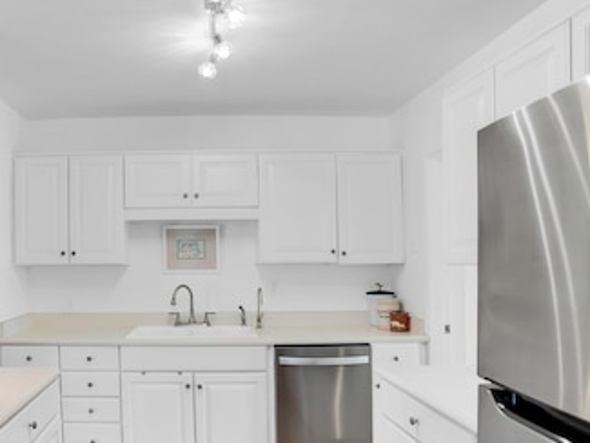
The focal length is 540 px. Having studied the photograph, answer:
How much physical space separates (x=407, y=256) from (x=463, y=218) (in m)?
1.67

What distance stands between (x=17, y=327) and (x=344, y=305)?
2.31 metres

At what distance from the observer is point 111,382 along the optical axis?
3144 mm

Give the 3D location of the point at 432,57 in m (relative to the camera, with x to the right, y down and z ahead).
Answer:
(0.66, -0.83, 3.00)

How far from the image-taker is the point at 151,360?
3178 mm

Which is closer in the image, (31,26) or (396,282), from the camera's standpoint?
(31,26)

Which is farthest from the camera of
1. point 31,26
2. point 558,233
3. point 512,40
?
point 512,40

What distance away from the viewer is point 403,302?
12.7 feet

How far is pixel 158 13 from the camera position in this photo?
2193mm

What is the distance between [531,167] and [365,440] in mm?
2643

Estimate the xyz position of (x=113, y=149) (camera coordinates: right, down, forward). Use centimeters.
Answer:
(-132, -52, 372)

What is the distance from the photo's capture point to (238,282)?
3.87 m

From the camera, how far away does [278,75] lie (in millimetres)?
3098

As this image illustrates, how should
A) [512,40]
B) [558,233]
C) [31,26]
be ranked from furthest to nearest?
[512,40]
[31,26]
[558,233]

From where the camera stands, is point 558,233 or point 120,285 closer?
point 558,233

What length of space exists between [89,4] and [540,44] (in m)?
1.58

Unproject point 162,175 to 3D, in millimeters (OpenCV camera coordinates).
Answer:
(-904, -310, 3534)

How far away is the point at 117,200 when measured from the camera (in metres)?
3.47

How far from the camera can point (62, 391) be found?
3.09 m

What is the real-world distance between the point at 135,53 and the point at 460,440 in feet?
7.09

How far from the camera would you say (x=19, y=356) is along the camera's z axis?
3.04 m

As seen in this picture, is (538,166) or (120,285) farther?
(120,285)

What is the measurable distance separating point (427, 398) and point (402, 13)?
5.12 ft
